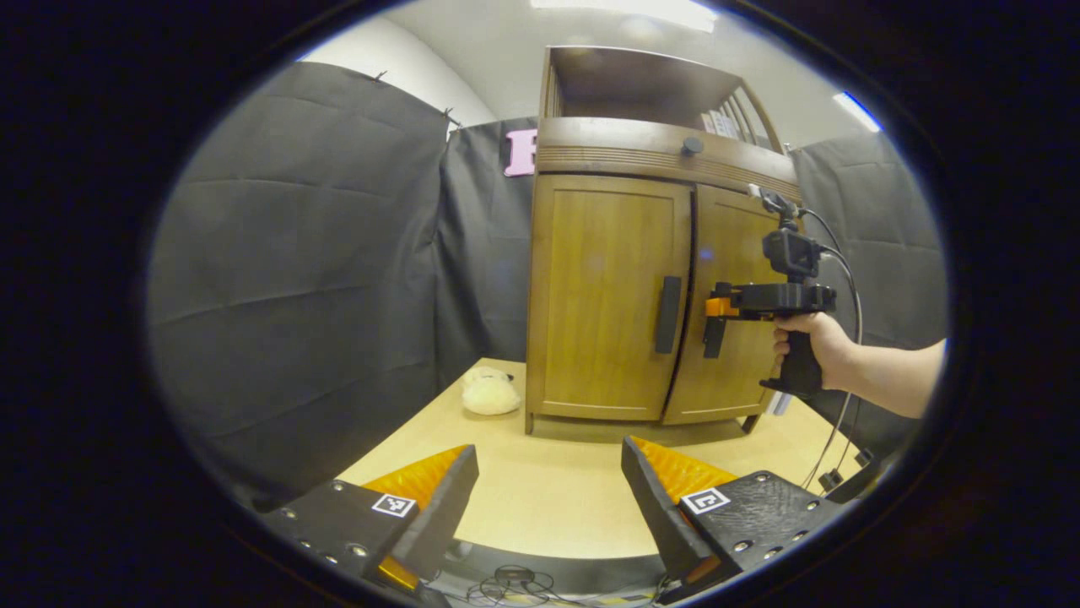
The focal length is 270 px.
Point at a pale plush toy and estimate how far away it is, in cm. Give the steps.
Pixel: (489, 395)
Endpoints: (463, 390), (515, 390)
Span in pixels = 515 − 463 = 52 px
Actual span ≈ 14.1 cm
Distance from the camera = focal length × actual span / span in pixels = 270 × 14.1 / 52 = 73.2 cm
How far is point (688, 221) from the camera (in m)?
0.401
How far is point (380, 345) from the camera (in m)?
0.971
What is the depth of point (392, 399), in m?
1.013
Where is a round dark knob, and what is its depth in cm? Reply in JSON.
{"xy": [692, 144], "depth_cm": 32.9}
